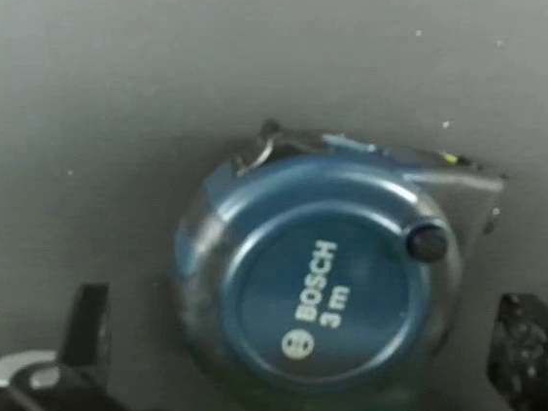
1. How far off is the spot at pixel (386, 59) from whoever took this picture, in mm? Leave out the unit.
170
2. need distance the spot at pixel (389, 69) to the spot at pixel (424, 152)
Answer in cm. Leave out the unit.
2.1
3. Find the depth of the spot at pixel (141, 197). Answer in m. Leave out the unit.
0.173
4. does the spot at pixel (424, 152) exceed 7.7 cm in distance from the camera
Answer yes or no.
yes
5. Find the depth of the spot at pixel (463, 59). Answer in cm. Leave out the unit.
17.2
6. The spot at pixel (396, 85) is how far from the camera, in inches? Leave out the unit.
6.8
